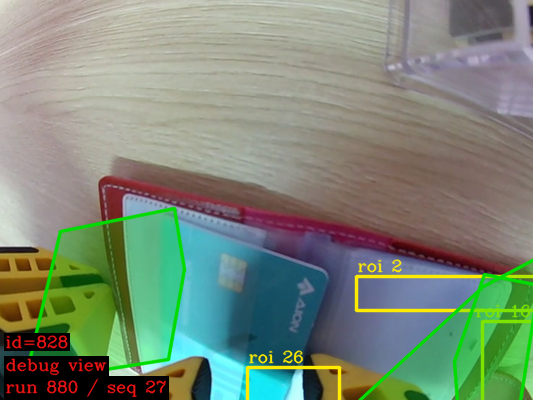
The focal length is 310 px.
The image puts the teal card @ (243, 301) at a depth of 9 centimetres.
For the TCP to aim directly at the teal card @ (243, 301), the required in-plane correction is 1 centimetre to the left and 2 centimetres up.
